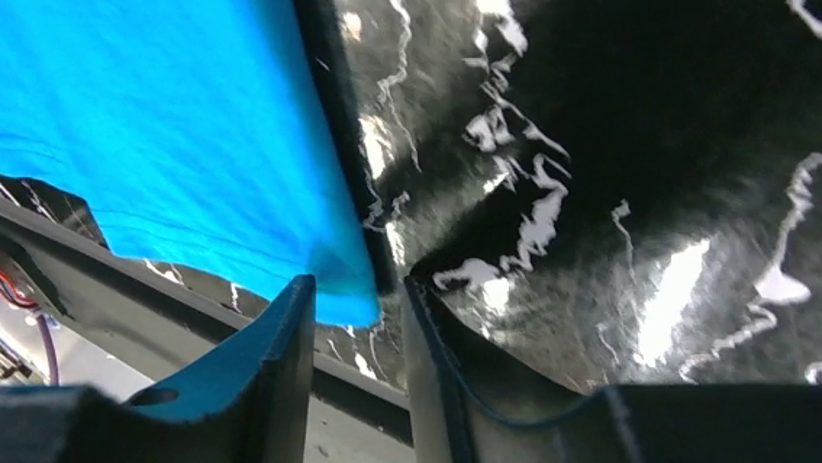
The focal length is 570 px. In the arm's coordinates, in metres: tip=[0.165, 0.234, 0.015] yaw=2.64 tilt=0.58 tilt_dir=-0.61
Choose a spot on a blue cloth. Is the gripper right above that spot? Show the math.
Blue cloth: pixel (94, 21)
Where the gripper would land: (357, 289)
Error right in the image ≈ -0.074 m
Error up in the image ≈ 0.055 m
Image right, in the arm's axes = (cos(yaw), sin(yaw)) = (cos(2.64), sin(2.64)) = (-0.877, 0.481)
Image up, in the arm's axes = (-sin(yaw), cos(yaw)) = (-0.481, -0.877)
Move = error right × image right + error up × image up = -0.074 × (-0.877, 0.481) + 0.055 × (-0.481, -0.877) = (0.038, -0.084) m
Target = tip + move = (0.165, 0.234) + (0.038, -0.084) = (0.203, 0.150) m
Length of the move = √(0.038² + (-0.084)²) = 0.092 m
Lined up (within 0.02 m)? 0.092 ≥ 0.02, so no
